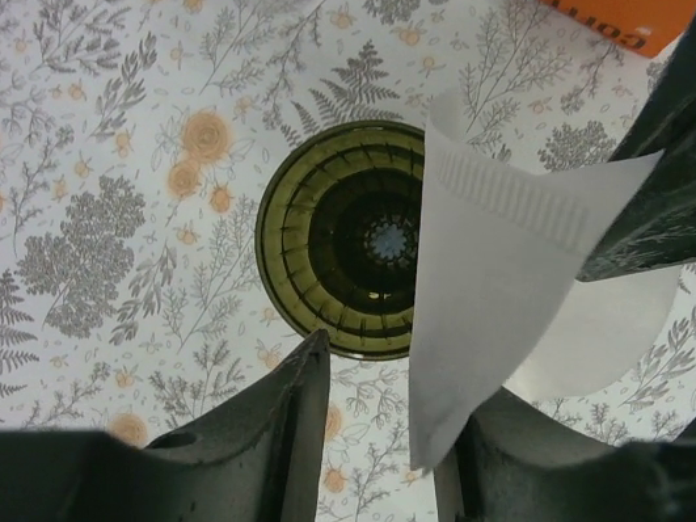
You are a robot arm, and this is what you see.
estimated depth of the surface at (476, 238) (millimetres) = 96
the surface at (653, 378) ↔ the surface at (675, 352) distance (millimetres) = 27
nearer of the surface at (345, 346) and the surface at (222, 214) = surface at (345, 346)
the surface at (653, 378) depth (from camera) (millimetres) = 396
